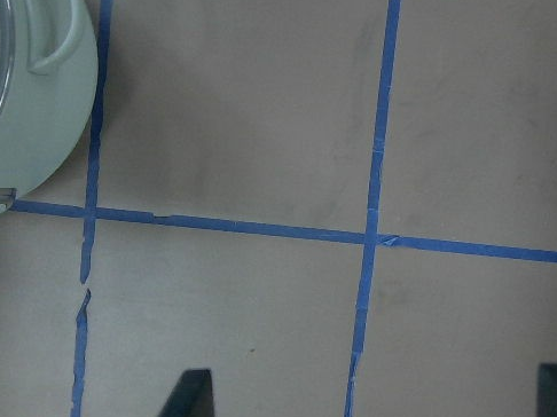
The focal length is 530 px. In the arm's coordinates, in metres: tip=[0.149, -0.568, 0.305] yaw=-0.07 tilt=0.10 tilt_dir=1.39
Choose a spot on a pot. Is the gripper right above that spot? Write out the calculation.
Pot: pixel (30, 62)
Where the gripper would land: (345, 250)
Offset right in the picture ≈ -0.198 m
Offset up in the picture ≈ 0.138 m
Picture right, in the arm's axes = (cos(yaw), sin(yaw)) = (cos(-0.07), sin(-0.07)) = (0.998, -0.070)
Picture up, in the arm's axes = (-sin(yaw), cos(yaw)) = (0.070, 0.998)
Move = offset right × picture right + offset up × picture up = -0.198 × (0.998, -0.070) + 0.138 × (0.070, 0.998) = (-0.188, 0.152) m
Target = tip + move = (0.149, -0.568) + (-0.188, 0.152) = (-0.039, -0.416) m
Distance to move = √((-0.188)² + 0.152²) = 0.242 m
Lined up (within 0.02 m)? 0.242 ≥ 0.02, so no
